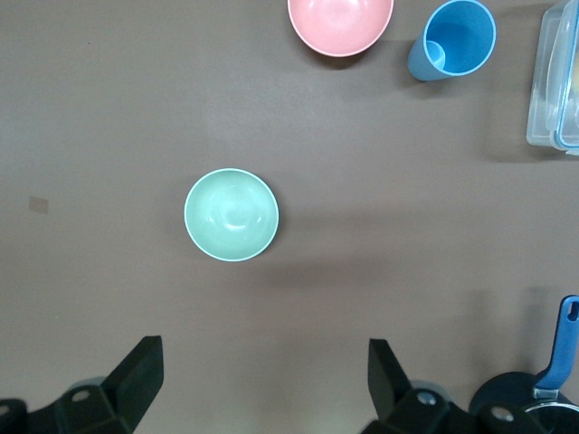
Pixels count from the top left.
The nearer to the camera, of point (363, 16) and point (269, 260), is point (363, 16).
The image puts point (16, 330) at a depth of 23 inches.
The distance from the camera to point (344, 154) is 21 inches.
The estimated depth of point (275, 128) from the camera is 21 inches.
